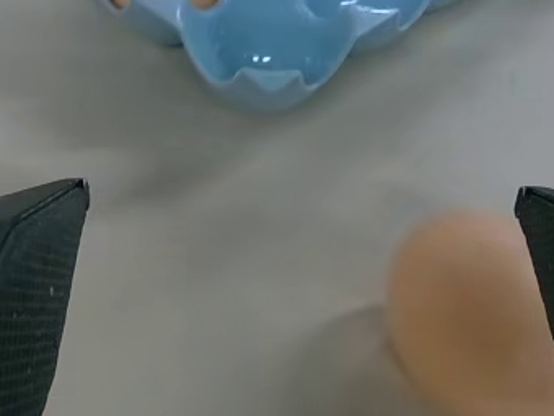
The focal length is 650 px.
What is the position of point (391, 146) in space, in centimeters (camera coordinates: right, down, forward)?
(3.6, -2.0, 20.7)

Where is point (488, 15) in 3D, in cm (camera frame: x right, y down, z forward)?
(8.9, -8.2, 27.0)

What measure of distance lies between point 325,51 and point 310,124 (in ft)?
0.079

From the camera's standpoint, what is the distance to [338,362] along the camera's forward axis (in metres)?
0.149

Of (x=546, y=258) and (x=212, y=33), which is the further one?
(x=212, y=33)

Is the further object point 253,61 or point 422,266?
point 253,61

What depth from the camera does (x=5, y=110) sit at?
0.662 ft

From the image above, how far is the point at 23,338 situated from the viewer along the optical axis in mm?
76

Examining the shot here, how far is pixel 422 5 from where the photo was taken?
226 mm

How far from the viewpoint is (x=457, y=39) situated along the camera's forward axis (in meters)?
0.255

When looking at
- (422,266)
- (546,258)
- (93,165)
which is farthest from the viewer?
(93,165)

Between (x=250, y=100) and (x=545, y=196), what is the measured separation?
0.101 m

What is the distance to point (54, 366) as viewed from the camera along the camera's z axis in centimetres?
9.0

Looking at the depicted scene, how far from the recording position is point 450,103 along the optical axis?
22.5 cm

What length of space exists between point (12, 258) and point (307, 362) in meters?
0.089

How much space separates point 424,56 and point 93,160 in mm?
132

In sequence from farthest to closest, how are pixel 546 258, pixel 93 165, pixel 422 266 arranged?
pixel 93 165 → pixel 422 266 → pixel 546 258

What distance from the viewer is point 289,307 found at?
158 millimetres

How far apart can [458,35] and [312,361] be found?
0.541 ft

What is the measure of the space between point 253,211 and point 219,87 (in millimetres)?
37

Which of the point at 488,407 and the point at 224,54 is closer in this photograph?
the point at 488,407

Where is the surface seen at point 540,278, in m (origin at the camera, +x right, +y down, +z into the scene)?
(0.040, 0.011, 0.100)

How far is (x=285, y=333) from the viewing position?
153 mm
